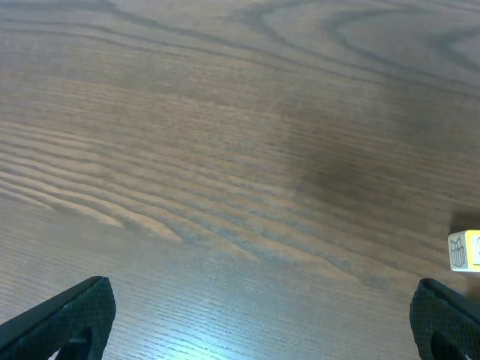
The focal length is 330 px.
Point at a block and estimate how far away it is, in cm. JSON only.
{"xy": [478, 246], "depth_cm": 24.1}
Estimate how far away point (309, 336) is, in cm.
26.4
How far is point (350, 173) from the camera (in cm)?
29.8
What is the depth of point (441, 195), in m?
0.284
